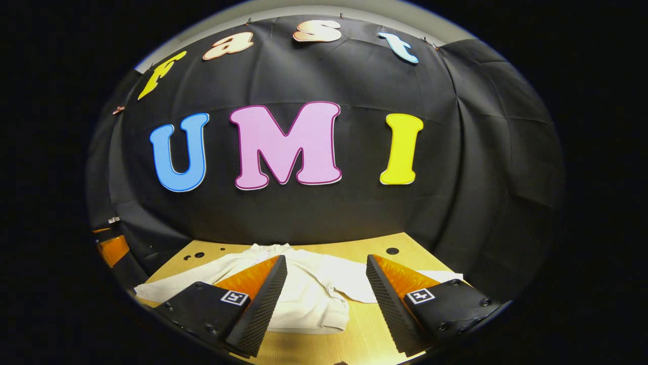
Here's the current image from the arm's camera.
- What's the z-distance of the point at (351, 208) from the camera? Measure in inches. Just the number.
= 23.9
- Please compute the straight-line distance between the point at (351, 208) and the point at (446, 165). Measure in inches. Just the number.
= 20.8
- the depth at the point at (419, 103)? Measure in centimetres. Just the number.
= 50.6
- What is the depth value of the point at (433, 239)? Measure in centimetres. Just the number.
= 73.9
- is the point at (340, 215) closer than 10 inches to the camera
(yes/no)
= No
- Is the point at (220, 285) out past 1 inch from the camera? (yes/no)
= Yes
